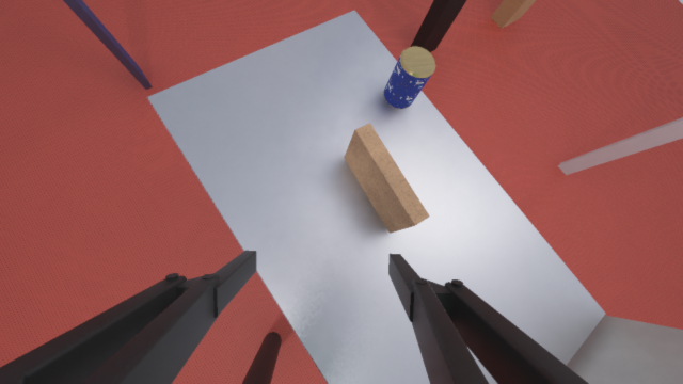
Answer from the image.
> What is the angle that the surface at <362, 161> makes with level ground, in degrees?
90°
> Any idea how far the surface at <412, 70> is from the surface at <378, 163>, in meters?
0.21 metres
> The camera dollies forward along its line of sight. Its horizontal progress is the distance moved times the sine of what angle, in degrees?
17°
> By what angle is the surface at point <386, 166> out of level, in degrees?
1°
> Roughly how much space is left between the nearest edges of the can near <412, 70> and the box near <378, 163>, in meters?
0.15 metres
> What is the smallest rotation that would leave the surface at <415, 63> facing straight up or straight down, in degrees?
0°
